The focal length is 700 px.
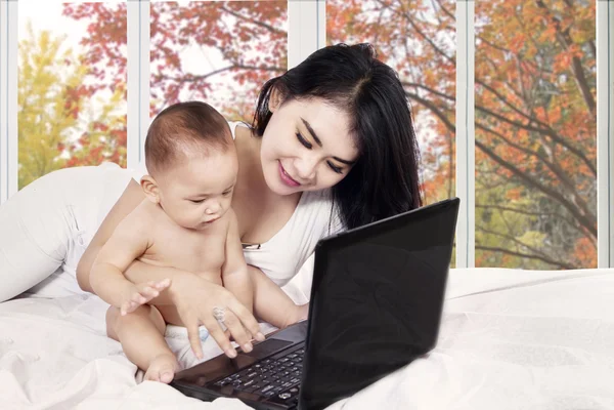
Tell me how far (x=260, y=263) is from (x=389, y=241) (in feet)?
2.78

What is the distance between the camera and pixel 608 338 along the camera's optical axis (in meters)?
1.26

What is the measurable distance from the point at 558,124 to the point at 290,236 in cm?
311

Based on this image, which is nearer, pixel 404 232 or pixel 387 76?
pixel 404 232

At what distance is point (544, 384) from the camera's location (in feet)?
3.42

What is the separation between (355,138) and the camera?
1.59 m

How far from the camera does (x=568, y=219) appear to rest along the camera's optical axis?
4465 millimetres

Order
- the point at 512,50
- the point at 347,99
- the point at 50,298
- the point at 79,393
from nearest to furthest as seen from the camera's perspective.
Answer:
the point at 79,393 < the point at 347,99 < the point at 50,298 < the point at 512,50

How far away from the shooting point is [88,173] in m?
2.11

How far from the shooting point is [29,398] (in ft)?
3.52

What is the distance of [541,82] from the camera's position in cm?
446

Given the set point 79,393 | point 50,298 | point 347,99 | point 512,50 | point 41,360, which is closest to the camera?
point 79,393

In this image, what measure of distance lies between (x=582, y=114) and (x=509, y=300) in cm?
322

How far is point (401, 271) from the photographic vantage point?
1.10 meters

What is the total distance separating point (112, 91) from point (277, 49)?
110 cm

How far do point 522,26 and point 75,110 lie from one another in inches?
114

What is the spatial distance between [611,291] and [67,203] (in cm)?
144

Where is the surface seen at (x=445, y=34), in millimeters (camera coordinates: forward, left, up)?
(4418, -879, 1080)

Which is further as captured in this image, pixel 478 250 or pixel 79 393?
pixel 478 250

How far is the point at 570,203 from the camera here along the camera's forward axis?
14.6ft

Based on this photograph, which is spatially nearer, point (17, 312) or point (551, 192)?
point (17, 312)

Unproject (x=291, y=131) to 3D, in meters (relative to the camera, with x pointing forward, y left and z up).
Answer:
(1.58, 0.04, 0.17)

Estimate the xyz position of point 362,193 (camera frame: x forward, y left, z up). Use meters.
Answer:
(1.82, -0.15, 0.03)
